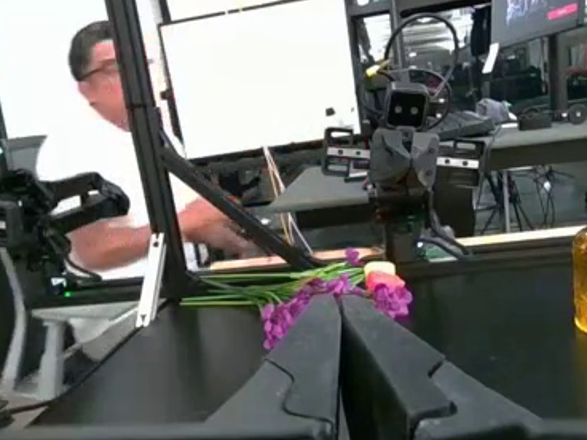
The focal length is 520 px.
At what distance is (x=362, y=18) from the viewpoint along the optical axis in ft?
11.097

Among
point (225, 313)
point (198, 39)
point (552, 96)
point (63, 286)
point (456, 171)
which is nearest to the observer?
point (456, 171)

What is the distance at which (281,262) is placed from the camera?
0.900 metres

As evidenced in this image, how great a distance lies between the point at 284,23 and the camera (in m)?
3.088

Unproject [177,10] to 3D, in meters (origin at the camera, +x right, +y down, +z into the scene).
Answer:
(-0.752, -1.364, 3.409)

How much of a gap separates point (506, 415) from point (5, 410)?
57.9 centimetres

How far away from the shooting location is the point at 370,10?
3373 mm

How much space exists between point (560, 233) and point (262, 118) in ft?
8.577

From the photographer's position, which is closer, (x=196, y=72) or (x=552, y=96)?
(x=552, y=96)

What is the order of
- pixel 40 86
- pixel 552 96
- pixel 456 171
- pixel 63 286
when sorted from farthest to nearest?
pixel 40 86 > pixel 552 96 > pixel 63 286 > pixel 456 171

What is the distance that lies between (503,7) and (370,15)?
2.115 metres

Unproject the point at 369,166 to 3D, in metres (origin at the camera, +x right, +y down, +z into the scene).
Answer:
(0.086, -0.060, 0.591)

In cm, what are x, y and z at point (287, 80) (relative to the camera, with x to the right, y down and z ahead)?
(-3.3, -84.5, 317.4)

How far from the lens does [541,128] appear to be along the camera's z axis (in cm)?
116.6

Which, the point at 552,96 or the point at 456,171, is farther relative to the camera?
the point at 552,96

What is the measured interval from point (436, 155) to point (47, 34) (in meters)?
2.884

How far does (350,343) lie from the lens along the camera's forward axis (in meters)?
0.087

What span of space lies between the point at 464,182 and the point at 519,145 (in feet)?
1.743

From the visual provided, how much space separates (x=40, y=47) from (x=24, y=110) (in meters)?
0.390

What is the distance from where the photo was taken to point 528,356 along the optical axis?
497mm

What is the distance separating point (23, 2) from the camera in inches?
107.13

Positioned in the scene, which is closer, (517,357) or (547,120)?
(517,357)

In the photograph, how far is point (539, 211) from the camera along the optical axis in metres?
2.952
